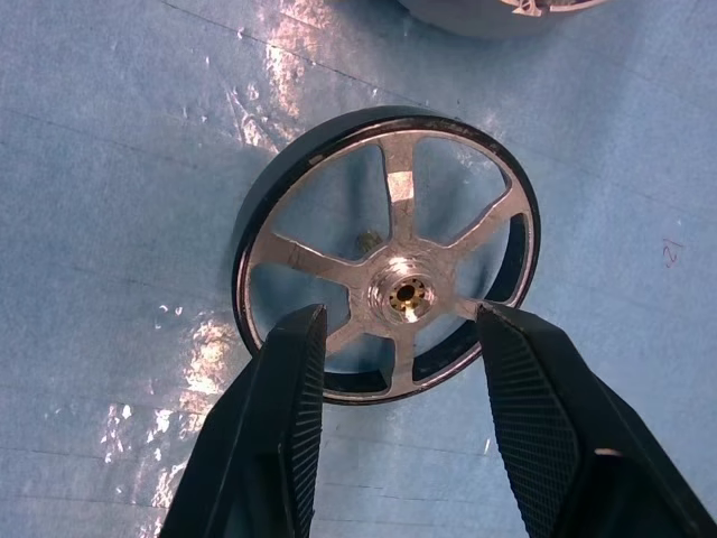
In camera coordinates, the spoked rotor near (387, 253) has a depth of 108 millimeters.
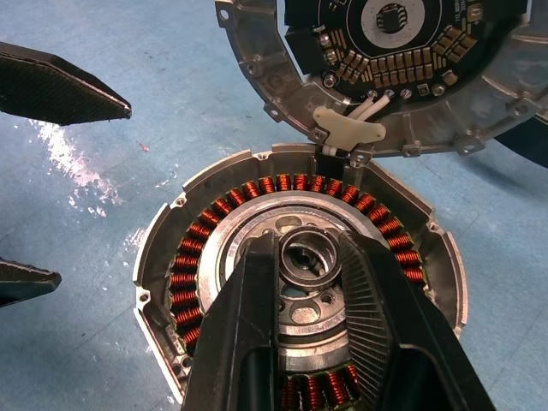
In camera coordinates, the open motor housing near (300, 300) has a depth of 97 millimeters.
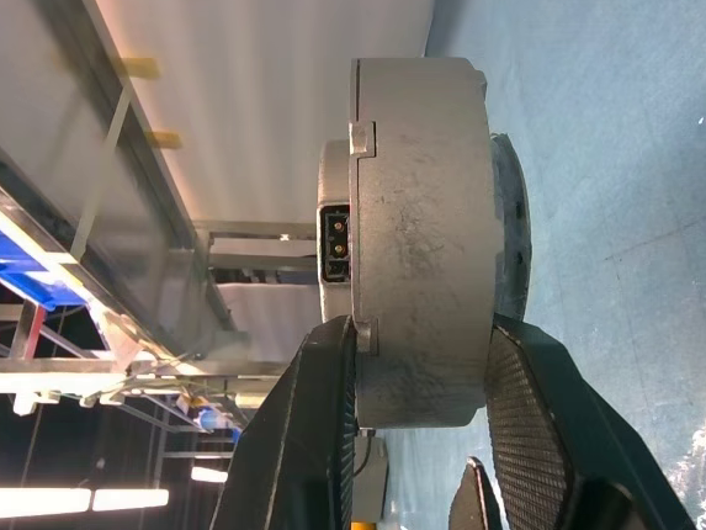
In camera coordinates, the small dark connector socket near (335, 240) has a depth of 103 millimeters.
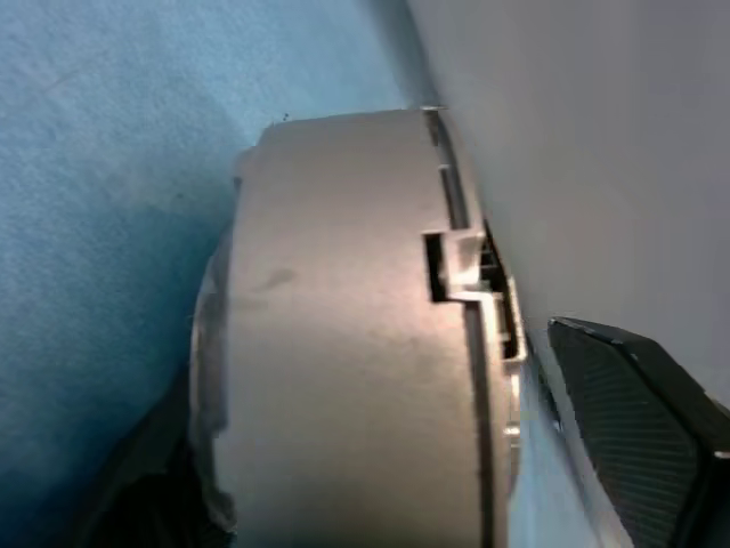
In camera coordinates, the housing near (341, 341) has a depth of 59 millimeters.
